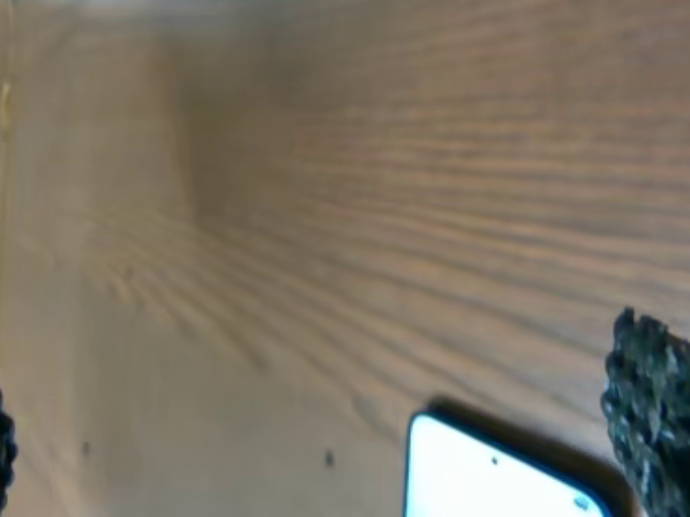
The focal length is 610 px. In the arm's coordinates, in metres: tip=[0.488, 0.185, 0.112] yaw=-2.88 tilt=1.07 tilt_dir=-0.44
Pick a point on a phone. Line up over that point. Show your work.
Phone: pixel (497, 476)
Going straight down, the gripper lands at: (645, 351)
Error right in the picture ≈ -0.047 m
Error up in the picture ≈ -0.043 m
Picture right, in the arm's axes = (cos(yaw), sin(yaw)) = (cos(-2.88), sin(-2.88)) = (-0.966, -0.259)
Picture up, in the arm's axes = (-sin(yaw), cos(yaw)) = (0.259, -0.966)
Move = error right · picture right + error up · picture up = -0.047 · (-0.966, -0.259) + (-0.043) · (0.259, -0.966) = (0.034, 0.054) m
New position = tip + move = (0.488, 0.185) + (0.034, 0.054) = (0.522, 0.239) m
Distance to move = √(0.034² + 0.054²) = 0.064 m
Already lined up (within 0.02 m)? 0.064 ≥ 0.02, so no
